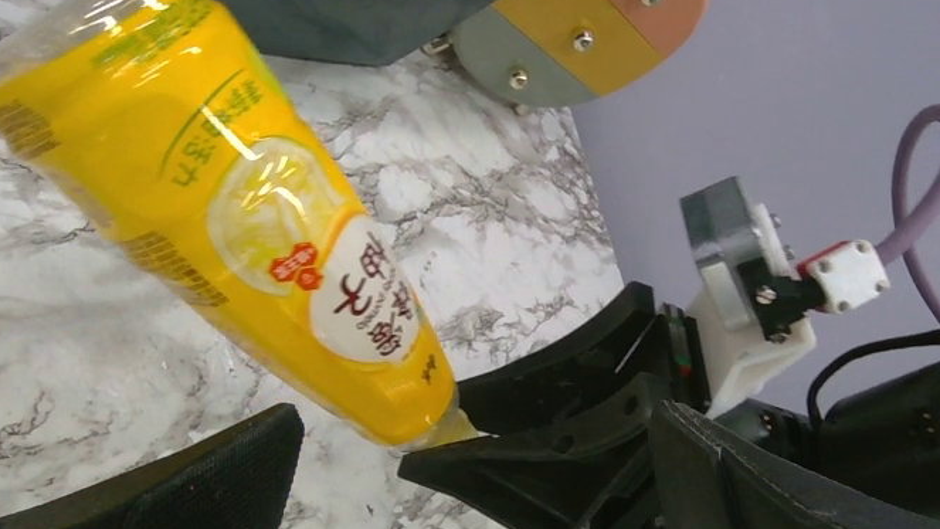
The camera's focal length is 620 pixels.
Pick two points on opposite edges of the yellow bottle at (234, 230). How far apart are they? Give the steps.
Actual span ≈ 6.1 cm
Edge pixels: (177, 294), (316, 139)
Span in pixels = sqrt((316 - 177)^2 + (294 - 139)^2) = 208 px
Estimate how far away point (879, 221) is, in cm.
70.4
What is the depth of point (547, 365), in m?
0.275
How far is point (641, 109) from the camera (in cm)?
83.5
